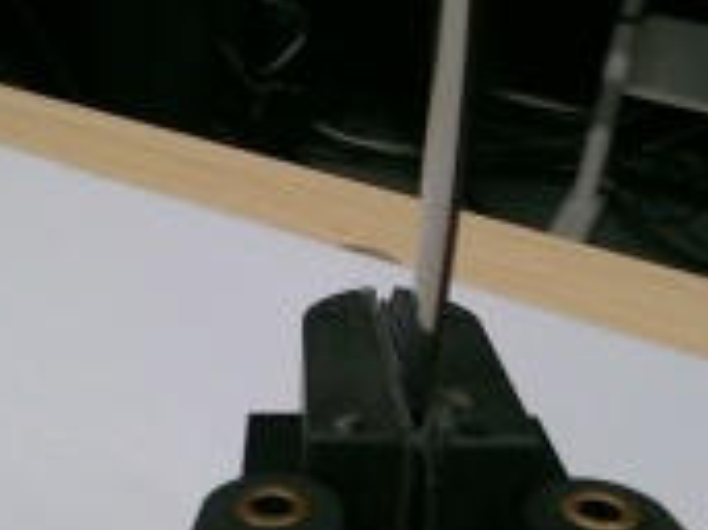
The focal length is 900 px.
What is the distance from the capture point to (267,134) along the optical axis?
1.718m

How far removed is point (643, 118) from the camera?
6.343 ft

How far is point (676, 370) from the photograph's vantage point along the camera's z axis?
1.280ft

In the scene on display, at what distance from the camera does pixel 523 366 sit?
38.4 cm

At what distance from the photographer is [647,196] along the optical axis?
1.864 m

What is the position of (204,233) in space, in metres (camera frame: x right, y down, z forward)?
(-0.075, -0.015, 0.449)

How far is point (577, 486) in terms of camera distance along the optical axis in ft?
0.236

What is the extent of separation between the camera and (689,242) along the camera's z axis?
1.750 m

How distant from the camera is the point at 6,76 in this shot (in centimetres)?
153.0

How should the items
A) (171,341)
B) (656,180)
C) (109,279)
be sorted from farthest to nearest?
1. (656,180)
2. (109,279)
3. (171,341)

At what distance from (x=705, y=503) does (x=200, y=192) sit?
313mm

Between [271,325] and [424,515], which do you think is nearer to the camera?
[424,515]

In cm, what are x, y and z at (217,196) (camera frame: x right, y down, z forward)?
(-7.9, -3.9, 51.7)

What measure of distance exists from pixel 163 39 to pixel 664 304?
1.264 meters

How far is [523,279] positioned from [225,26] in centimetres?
123.8

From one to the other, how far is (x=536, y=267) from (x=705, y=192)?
1.550 metres

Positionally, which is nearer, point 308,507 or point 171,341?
point 308,507

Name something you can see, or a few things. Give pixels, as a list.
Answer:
- handle (449, 68)
